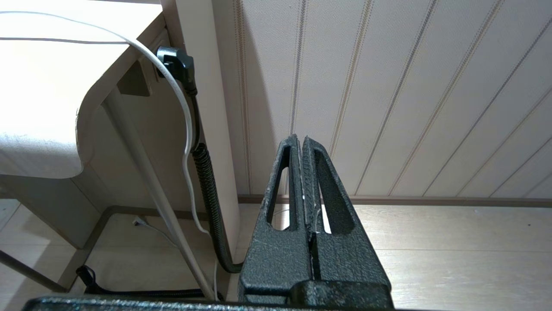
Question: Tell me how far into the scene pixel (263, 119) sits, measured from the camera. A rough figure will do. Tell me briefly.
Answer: 734 mm or so.

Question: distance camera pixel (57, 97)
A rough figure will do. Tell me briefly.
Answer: Somewhere near 204 mm.

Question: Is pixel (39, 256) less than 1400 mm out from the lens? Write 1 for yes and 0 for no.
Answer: 1

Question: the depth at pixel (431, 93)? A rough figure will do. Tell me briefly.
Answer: Estimated at 678 mm.

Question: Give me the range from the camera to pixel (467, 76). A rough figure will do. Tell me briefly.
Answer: Somewhere near 643 mm.

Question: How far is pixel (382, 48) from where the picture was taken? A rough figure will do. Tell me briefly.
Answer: 589 mm or so.

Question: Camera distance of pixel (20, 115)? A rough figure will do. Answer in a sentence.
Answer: It's about 200 mm away.

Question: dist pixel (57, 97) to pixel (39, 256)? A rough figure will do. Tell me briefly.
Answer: Close to 961 mm.

